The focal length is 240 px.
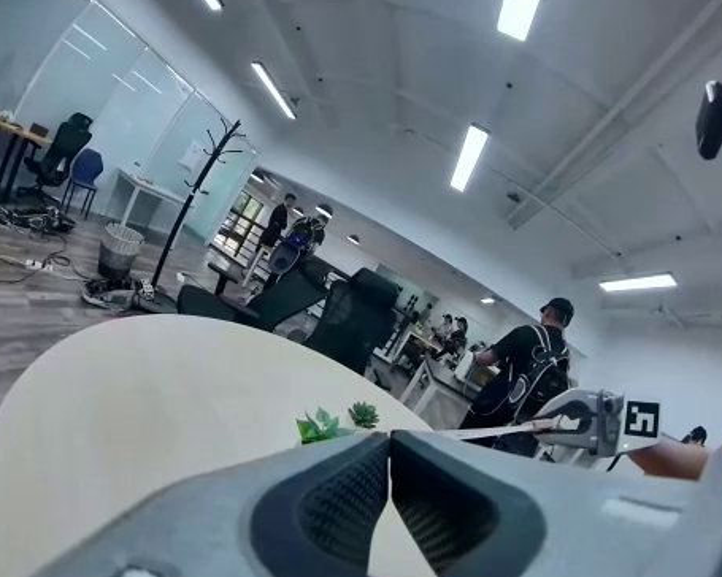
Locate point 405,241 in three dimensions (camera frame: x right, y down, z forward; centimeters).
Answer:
(80.7, -87.5, 435.1)

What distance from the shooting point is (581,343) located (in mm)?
3393

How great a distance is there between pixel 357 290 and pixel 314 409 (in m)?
1.116

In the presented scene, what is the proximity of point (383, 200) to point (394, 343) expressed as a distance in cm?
267.0

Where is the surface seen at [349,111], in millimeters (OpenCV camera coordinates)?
(-272, -3314, 4028)

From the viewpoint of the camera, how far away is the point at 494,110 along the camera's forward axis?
7.458 feet

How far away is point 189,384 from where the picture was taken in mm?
377

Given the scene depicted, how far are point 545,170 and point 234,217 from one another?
19.145 feet

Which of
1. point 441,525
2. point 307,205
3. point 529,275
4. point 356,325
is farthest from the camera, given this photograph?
point 307,205

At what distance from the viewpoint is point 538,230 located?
11.461 feet

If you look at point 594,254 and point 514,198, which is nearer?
point 514,198

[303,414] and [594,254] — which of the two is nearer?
[303,414]

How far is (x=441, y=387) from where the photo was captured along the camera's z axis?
156.1 cm

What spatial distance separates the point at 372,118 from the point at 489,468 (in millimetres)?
4908

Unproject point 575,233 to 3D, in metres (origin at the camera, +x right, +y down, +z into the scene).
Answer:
(3.290, -0.950, 2.878)

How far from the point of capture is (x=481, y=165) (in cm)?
318.0

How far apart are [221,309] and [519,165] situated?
12.294 ft

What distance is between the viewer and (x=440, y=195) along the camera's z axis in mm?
4074

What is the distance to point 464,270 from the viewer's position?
3.990 m

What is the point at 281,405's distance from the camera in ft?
1.562

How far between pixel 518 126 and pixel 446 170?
1753 millimetres

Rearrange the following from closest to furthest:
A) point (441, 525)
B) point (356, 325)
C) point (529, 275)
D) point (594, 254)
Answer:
point (441, 525)
point (356, 325)
point (594, 254)
point (529, 275)

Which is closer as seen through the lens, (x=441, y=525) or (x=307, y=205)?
(x=441, y=525)
